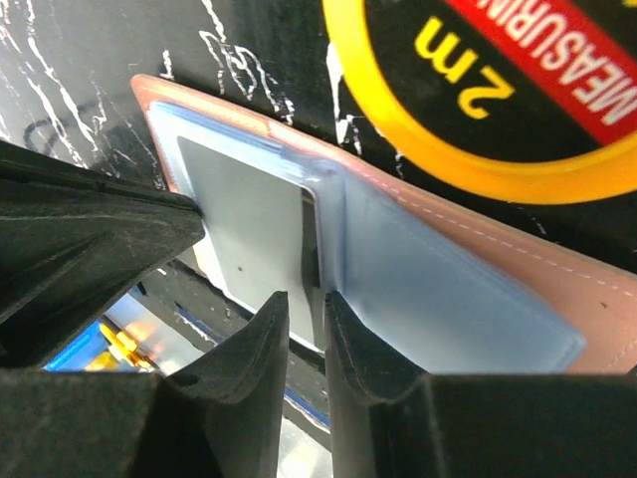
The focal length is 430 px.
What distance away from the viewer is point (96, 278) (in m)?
0.14

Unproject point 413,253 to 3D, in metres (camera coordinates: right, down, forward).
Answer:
(0.024, 0.004, 0.110)

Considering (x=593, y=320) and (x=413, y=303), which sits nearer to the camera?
(x=593, y=320)

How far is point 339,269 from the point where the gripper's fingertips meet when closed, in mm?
23

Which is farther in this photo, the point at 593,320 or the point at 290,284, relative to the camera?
the point at 290,284

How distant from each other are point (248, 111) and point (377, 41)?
0.224 feet

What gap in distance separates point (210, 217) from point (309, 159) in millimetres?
57

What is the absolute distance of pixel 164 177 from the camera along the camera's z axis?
19.3cm

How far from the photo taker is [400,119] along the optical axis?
2.70 inches

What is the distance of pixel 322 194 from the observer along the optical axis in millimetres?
114

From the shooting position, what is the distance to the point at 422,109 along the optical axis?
65mm

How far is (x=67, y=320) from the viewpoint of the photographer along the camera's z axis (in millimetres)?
139

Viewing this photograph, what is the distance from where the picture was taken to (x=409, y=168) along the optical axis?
0.334 feet

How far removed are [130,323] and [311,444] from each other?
0.33m

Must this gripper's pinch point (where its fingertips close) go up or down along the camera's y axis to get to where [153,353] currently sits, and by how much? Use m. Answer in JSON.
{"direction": "down", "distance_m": 0.144}

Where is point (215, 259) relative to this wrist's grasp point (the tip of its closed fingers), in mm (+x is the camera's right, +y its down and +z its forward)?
(-38, -12, 27)

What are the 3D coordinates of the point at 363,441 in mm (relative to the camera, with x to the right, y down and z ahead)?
(6, 25, 53)

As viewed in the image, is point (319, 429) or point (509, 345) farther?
point (319, 429)

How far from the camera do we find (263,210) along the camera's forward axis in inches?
5.33

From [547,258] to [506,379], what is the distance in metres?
0.06

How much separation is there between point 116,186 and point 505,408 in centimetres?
13.5

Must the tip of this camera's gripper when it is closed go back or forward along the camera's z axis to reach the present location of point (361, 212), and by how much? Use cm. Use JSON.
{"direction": "back", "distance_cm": 3.5}

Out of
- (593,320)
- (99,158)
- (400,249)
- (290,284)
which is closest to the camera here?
(593,320)

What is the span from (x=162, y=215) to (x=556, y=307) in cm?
11.7

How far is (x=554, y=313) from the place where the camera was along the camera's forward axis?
95 mm

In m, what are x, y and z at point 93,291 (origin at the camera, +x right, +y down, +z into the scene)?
(-0.076, 0.018, 0.144)

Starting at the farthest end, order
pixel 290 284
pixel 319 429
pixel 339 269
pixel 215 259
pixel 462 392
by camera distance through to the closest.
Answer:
pixel 319 429
pixel 215 259
pixel 290 284
pixel 339 269
pixel 462 392
